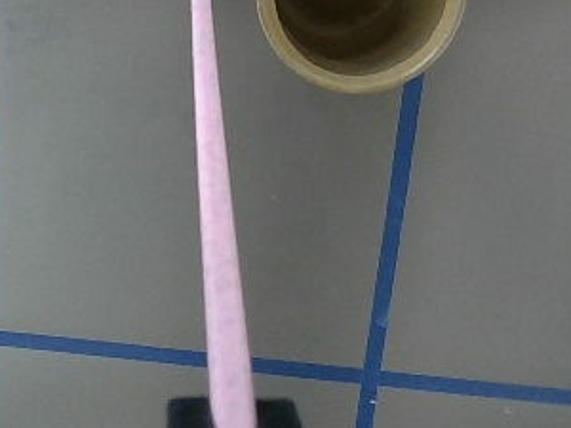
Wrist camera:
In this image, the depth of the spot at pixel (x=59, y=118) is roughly 0.493 m.
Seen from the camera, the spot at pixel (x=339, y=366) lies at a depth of 0.547 m.
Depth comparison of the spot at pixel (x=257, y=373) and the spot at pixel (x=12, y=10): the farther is the spot at pixel (x=257, y=373).
